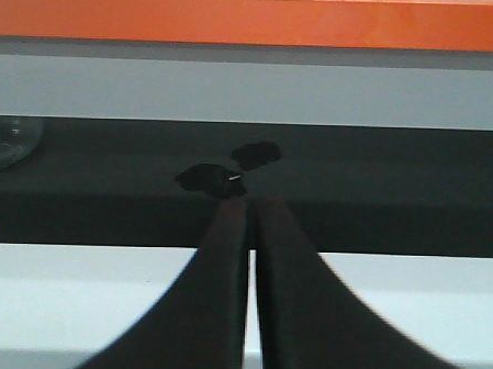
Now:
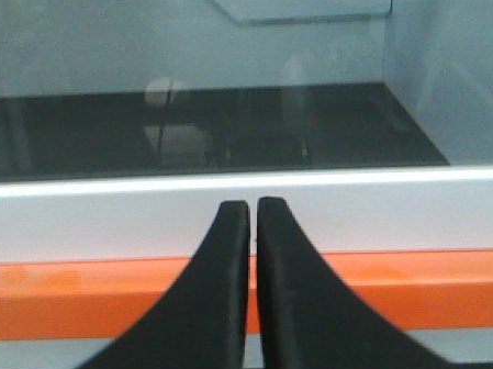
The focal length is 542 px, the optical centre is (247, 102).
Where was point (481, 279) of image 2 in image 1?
[479, 1]
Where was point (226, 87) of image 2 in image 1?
hidden
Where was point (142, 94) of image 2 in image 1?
hidden
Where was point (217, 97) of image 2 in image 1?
hidden
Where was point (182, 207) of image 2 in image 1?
out of view
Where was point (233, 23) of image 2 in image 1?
out of view
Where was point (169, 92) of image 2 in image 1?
hidden
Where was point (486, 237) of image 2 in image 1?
out of view
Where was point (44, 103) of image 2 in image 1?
hidden
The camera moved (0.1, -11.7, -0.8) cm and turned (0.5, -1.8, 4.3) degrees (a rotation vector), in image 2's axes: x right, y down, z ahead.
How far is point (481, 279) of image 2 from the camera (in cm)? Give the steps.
Same point in image 1: (479, 1)
Lens distortion: small
With the camera's turn undone = (479, 1) rotated by (-0.5, 1.8, -4.3) degrees = (491, -13)
Parallax in y = -13 - 279 = -292 px
Pixels from centre = -13 - 102 = -115 px
Depth = (focal length * move down - pixels from centre * move ahead) / parallax = (542 * (-11.7) - (-115) * (-0.8)) / (-292) = (-6341.4 - 92) / (-292) = -6433.4 / (-292) = 22.0 cm
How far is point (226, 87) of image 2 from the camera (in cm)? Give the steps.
Same point in image 1: hidden, so can't triangulate
Depth: about 98.9 cm
